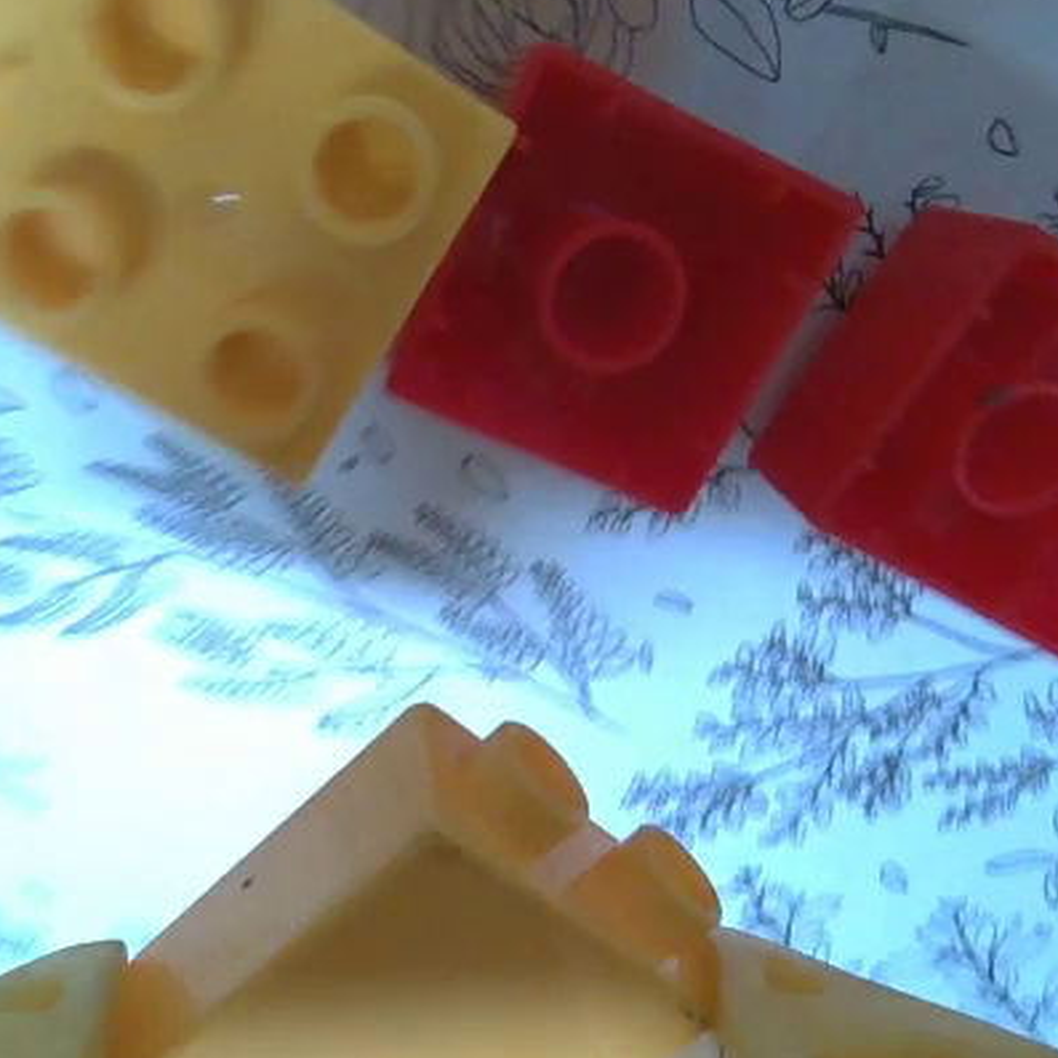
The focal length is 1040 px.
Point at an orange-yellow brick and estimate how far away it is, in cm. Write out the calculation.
Position in the image: (235, 182)
Endpoints: (27, 78), (414, 299)
Size in pixels = √((414 − 27)² + (299 − 78)²) = 446 px
Real size ≈ 3.0 cm
Depth = focal length × real size ÷ size in pixels = 1040 × 3.0 ÷ 446 = 7.0 cm
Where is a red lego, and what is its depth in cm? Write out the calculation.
Position in the image: (638, 262)
Endpoints: (535, 451), (700, 122)
Size in pixels = √((700 − 535)² + (451 − 122)²) = 368 px
Real size ≈ 3.1 cm
Depth = focal length × real size ÷ size in pixels = 1040 × 3.1 ÷ 368 = 8.8 cm
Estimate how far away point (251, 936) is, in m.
0.08
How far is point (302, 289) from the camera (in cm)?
7.6
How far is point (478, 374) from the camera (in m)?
0.09
